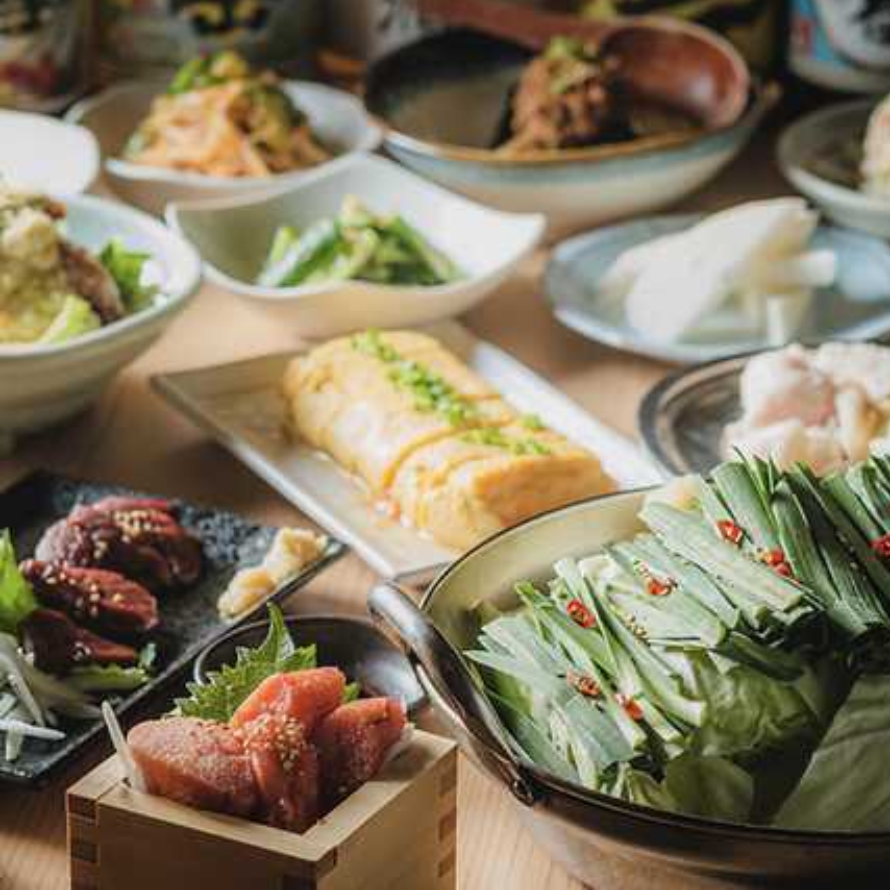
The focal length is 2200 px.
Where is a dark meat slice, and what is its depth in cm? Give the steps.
Position in the image: (126, 542)
Edge pixels: (46, 530), (201, 553)
Size in the image = √((201 − 46)² + (553 − 530)²) = 157 px
True size ≈ 5.0 cm
Depth = focal length × true size / size in the image = 2200 × 5.0 / 157 = 70.1 cm
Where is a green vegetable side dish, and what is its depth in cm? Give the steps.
Position in the image: (355, 253)
Edge pixels: (269, 251), (463, 274)
Size in the image = √((463 − 269)² + (274 − 251)²) = 195 px
True size ≈ 7.7 cm
Depth = focal length × true size / size in the image = 2200 × 7.7 / 195 = 86.9 cm
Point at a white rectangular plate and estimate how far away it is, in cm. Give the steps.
Position in the image: (340, 492)
Edge pixels: (153, 384), (661, 476)
Size in the image = √((661 − 153)² + (476 − 384)²) = 516 px
True size ≈ 18.4 cm
Depth = focal length × true size / size in the image = 2200 × 18.4 / 516 = 78.4 cm
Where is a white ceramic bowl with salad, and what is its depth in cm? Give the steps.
Position in the image: (355, 246)
Edge pixels: (167, 221), (530, 251)
Size in the image = √((530 − 167)² + (251 − 221)²) = 364 px
True size ≈ 14.7 cm
Depth = focal length × true size / size in the image = 2200 × 14.7 / 364 = 88.8 cm
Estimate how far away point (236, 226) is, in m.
0.91
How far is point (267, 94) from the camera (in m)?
1.00
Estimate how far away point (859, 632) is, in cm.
57.2
